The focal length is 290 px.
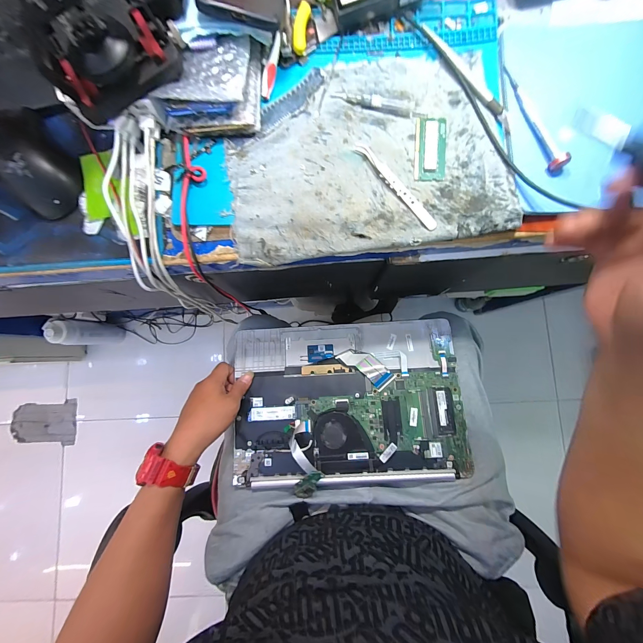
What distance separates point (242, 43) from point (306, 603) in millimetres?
548

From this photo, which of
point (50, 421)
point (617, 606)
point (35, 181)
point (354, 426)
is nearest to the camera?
point (617, 606)

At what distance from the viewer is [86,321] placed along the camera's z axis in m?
0.920

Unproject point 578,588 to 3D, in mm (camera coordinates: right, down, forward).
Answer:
(247, 256, 274)

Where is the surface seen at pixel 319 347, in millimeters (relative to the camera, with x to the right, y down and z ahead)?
(-3, 43, 471)

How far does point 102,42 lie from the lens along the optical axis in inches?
9.50

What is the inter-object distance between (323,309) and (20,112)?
0.587 meters

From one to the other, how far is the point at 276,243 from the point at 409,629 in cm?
37.4

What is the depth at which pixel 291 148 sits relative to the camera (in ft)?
1.006

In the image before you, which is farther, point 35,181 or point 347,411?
point 347,411

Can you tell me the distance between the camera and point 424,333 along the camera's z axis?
0.470 metres

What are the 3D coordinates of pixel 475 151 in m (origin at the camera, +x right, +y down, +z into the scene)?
(0.159, -0.176, 0.294)

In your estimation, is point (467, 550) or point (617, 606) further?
point (467, 550)

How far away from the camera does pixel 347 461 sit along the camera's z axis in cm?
42.5

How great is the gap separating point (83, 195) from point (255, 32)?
0.807 feet

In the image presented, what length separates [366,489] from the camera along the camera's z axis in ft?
1.384

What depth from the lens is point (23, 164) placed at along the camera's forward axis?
28.4 cm

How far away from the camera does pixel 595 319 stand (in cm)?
22.3

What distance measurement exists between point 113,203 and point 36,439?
4.519 ft

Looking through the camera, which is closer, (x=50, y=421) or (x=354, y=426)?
(x=354, y=426)

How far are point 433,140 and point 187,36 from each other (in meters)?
0.262

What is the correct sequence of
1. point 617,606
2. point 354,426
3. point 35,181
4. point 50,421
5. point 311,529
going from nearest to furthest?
point 617,606 → point 35,181 → point 311,529 → point 354,426 → point 50,421

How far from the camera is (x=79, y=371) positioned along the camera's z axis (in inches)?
46.95
